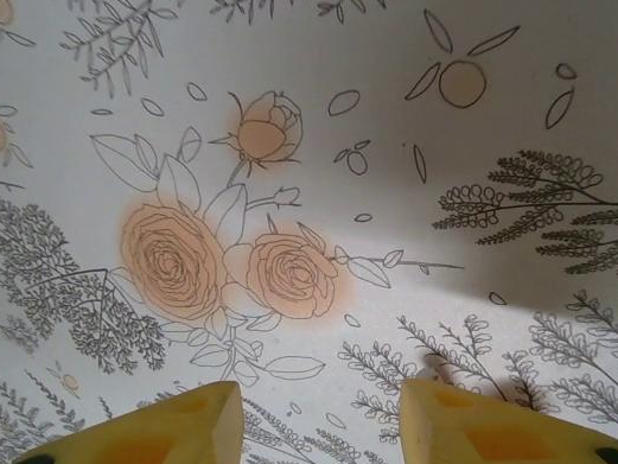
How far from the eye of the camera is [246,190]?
0.403ft

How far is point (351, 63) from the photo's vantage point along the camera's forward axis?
10.0 cm

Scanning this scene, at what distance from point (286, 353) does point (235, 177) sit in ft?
0.178

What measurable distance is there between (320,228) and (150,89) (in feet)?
0.194

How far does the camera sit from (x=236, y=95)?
114 mm

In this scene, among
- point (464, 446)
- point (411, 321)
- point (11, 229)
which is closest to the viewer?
point (464, 446)

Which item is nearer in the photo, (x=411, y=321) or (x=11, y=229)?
(x=411, y=321)

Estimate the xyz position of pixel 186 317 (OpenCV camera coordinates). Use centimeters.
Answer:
(-3.9, 2.7, 15.0)

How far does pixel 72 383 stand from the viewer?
0.632 feet

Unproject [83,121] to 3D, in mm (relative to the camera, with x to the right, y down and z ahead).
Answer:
(-67, -33, 137)

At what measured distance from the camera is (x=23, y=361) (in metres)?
0.203

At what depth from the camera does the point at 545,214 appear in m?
0.095

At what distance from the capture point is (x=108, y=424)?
7.3 centimetres

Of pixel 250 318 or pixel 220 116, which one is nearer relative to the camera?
pixel 220 116

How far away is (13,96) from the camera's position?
0.478 feet

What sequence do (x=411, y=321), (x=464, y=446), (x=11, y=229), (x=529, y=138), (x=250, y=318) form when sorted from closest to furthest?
1. (x=464, y=446)
2. (x=529, y=138)
3. (x=411, y=321)
4. (x=250, y=318)
5. (x=11, y=229)

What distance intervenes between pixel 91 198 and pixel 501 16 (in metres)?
0.126

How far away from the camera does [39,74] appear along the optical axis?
138mm

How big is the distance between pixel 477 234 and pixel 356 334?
43 mm

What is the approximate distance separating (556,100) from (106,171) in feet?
0.400

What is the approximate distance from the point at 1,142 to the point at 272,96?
105mm

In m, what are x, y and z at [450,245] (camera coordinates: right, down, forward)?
(0.032, 0.003, 0.106)

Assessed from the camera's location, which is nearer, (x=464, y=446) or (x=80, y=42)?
(x=464, y=446)
